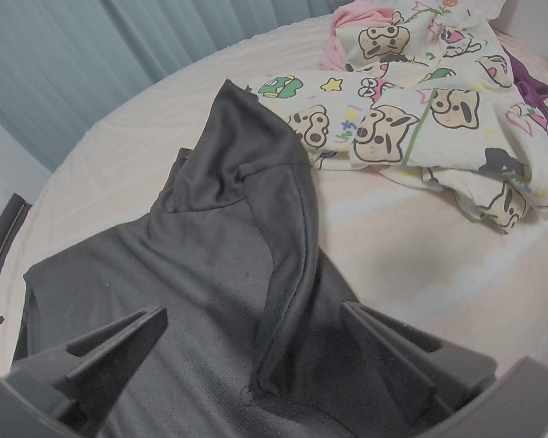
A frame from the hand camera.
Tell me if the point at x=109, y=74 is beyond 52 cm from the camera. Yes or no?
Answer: Yes.
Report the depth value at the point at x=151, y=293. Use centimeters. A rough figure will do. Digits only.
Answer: 13
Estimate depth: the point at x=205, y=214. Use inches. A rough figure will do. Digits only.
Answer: 6
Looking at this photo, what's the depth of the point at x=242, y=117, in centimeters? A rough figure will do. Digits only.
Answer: 16
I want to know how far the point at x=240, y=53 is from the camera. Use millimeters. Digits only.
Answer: 524
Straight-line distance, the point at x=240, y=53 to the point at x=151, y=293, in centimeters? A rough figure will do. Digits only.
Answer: 73
